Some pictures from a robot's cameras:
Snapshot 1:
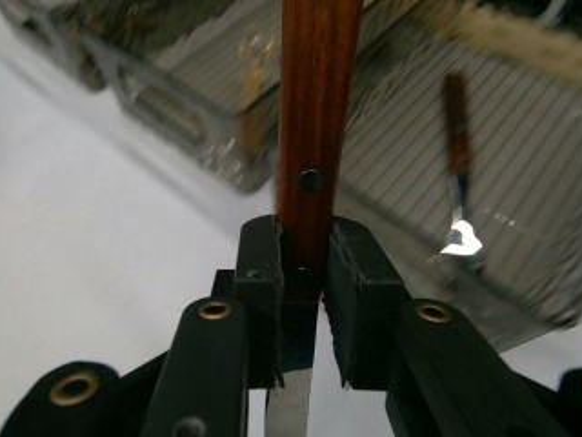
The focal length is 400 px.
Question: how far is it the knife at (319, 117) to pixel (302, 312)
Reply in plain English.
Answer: roughly 0.045 m

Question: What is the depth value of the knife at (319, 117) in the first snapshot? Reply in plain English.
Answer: 0.077 m, roughly.

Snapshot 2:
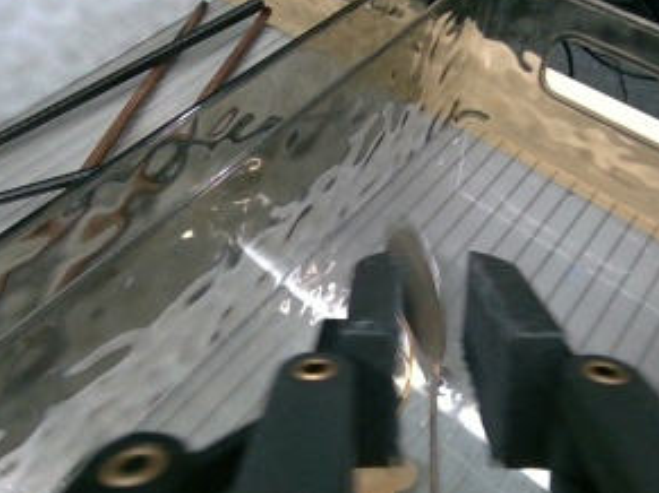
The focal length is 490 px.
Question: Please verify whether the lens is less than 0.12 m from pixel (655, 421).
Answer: yes

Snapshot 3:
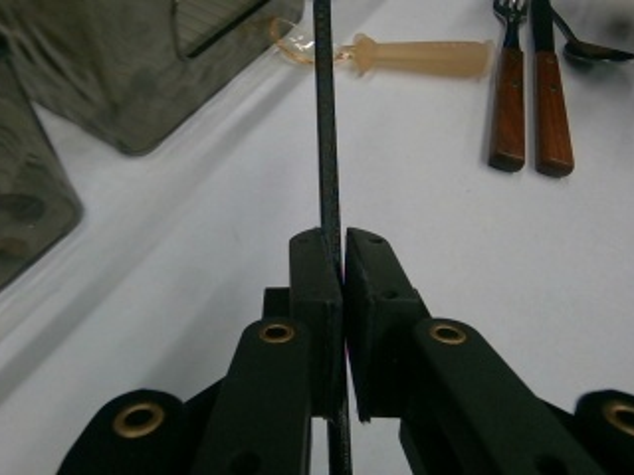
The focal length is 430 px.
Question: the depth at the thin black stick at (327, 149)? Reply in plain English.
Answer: Roughly 0.114 m.

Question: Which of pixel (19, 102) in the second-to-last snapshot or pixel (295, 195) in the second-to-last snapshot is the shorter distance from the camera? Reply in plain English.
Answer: I'd say pixel (295, 195) in the second-to-last snapshot.

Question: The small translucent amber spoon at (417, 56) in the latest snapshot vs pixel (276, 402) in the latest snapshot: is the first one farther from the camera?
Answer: yes

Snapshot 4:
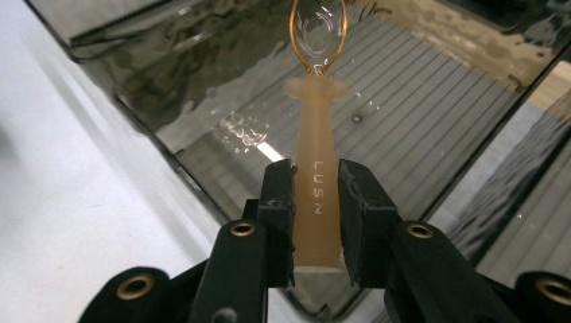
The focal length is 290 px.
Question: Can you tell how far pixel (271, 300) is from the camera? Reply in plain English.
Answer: About 0.170 m from the camera.

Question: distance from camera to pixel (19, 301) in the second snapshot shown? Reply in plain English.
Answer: It's roughly 0.149 m from the lens.

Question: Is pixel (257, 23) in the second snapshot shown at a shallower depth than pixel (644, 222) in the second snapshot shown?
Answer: no

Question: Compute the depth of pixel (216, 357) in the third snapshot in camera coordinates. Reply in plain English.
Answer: Somewhere near 0.151 m.

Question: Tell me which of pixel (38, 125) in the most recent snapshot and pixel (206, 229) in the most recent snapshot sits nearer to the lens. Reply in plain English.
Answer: Closer: pixel (206, 229) in the most recent snapshot

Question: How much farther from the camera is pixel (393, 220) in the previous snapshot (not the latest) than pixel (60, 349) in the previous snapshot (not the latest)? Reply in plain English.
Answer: Depth difference is 0.050 m.

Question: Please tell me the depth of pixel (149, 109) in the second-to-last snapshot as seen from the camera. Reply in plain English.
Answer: Looks like 0.179 m.

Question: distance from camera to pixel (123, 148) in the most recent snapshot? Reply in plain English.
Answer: Around 0.226 m.

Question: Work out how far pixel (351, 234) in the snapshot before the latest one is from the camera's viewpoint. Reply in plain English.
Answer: Roughly 0.100 m from the viewpoint.

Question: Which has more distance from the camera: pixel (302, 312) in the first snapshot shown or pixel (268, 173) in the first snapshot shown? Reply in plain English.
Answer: My answer is pixel (268, 173) in the first snapshot shown.

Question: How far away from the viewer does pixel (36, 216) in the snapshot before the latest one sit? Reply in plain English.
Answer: About 0.148 m.

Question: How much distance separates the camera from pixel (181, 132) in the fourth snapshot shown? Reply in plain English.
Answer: I'd say 0.210 m.

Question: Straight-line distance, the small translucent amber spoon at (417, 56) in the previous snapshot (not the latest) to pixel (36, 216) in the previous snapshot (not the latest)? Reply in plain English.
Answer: It's about 0.206 m.

